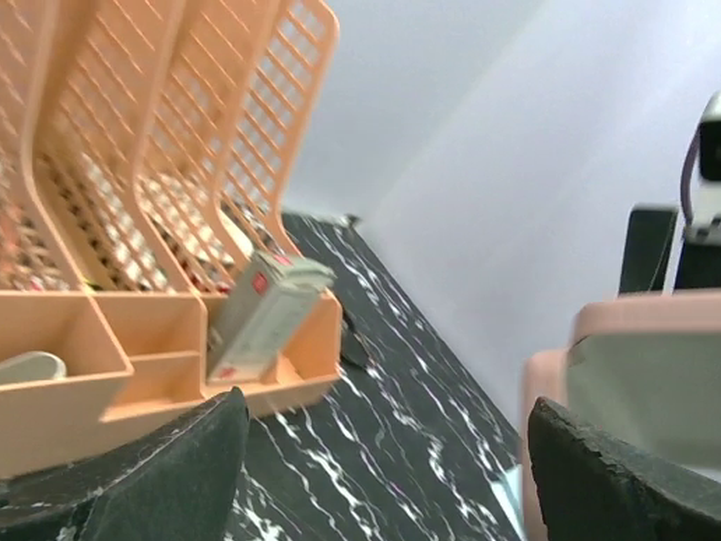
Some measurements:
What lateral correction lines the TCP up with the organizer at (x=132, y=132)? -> Laterally, the organizer at (x=132, y=132) lies away from the gripper tips by 20.3 centimeters to the left.
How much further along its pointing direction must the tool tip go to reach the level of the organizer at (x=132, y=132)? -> Measured along the approach axis, the fingertips are short of the organizer at (x=132, y=132) by 31.4 centimeters.
